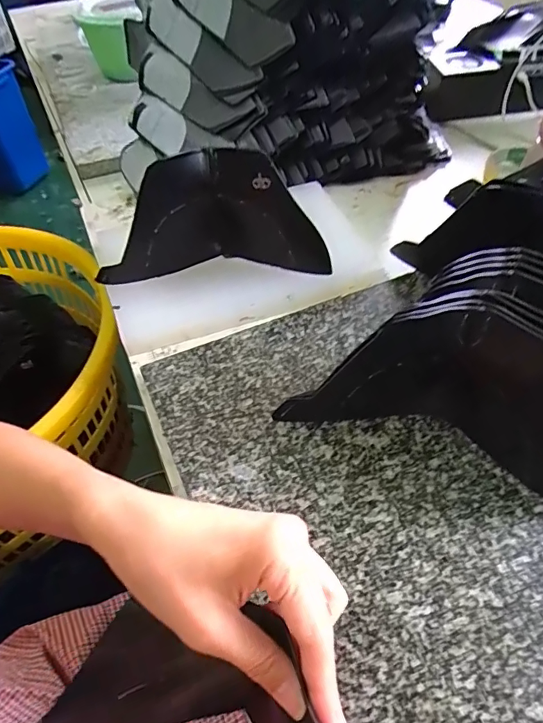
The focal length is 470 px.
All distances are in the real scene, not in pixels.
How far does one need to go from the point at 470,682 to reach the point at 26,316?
0.690 metres

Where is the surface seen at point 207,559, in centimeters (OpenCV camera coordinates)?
(-2.8, 8.8, 20.2)

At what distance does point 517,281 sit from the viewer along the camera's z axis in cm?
35.5

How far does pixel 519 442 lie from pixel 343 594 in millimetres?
221

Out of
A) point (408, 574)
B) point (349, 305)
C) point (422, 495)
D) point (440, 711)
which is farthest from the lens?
point (349, 305)

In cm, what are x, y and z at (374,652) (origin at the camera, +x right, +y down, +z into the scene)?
(6.8, 19.4, 29.3)

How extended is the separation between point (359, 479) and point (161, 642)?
193mm

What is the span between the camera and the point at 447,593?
0.314m

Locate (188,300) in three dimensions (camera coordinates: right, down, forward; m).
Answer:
(-0.092, -0.066, 0.531)

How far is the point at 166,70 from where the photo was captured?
2.182ft

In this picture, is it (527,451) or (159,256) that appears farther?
(159,256)

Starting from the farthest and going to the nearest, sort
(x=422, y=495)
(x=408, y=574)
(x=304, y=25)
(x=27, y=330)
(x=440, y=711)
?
(x=27, y=330) > (x=304, y=25) > (x=422, y=495) > (x=408, y=574) > (x=440, y=711)

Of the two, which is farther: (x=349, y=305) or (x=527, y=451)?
(x=349, y=305)

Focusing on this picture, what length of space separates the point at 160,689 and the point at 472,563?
227mm

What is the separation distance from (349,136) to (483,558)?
582mm

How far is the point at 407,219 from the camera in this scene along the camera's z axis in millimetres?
654

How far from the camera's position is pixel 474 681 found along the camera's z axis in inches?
10.97

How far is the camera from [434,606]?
30.9cm

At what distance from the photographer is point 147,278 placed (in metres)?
0.538

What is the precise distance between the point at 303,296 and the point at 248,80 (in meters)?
0.302

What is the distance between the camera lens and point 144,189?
0.468 m

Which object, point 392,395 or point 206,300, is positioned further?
point 206,300

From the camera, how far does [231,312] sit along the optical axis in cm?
51.7
